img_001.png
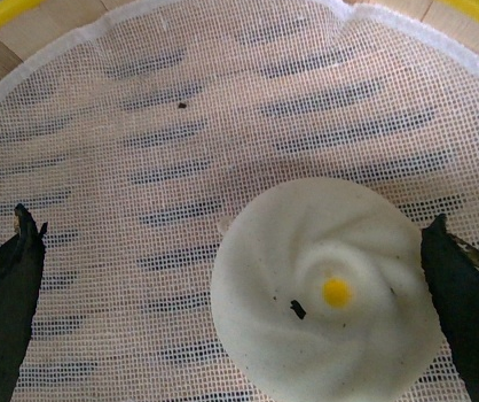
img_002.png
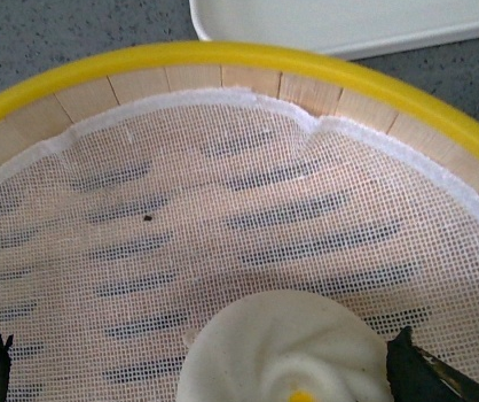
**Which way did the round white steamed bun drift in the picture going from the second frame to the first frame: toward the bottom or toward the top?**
toward the top

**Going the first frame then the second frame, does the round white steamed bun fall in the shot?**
yes

